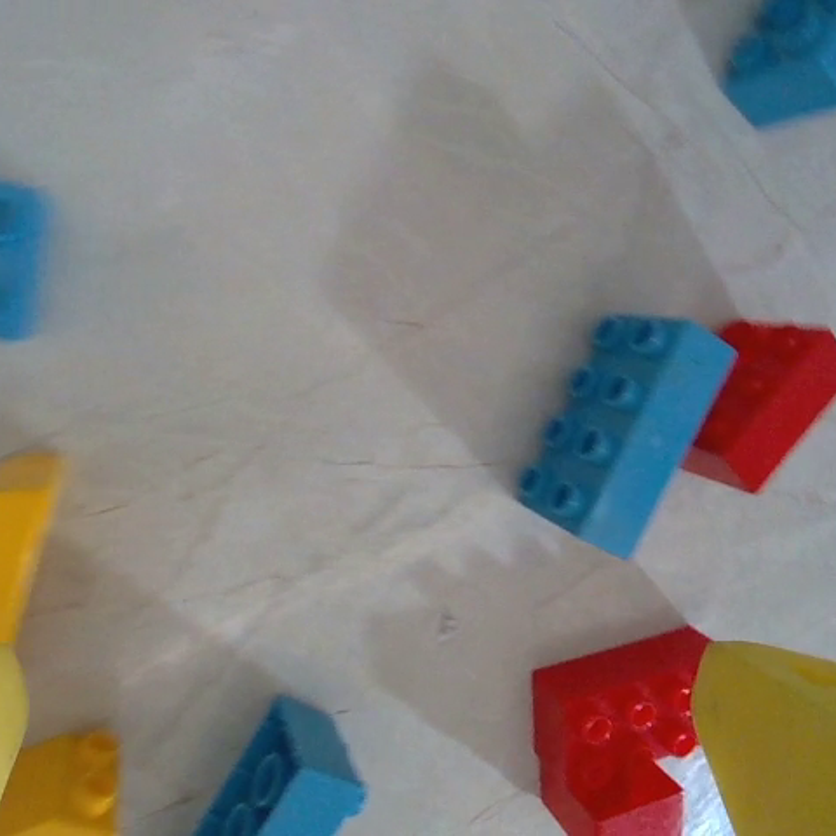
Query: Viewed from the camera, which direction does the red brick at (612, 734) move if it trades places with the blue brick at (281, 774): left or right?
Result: left
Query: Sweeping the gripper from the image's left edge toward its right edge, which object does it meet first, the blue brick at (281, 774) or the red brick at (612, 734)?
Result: the blue brick
